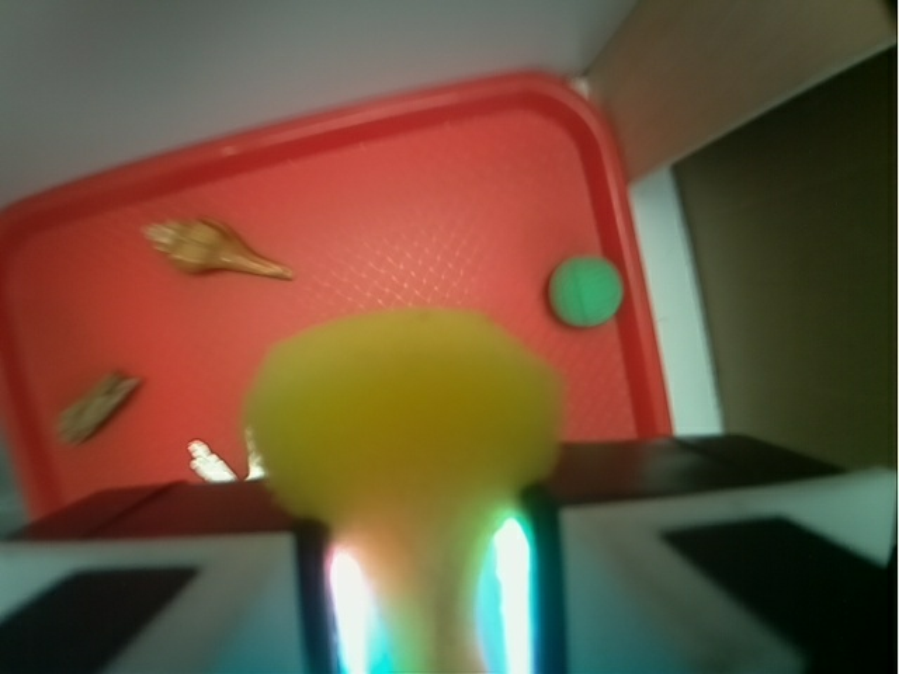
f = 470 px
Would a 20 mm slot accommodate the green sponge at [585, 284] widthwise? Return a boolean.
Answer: false
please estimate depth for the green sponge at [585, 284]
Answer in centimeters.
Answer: 25.2 cm
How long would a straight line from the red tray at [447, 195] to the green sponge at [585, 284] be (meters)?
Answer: 0.098 m
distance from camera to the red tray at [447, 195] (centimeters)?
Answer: 28.2 cm
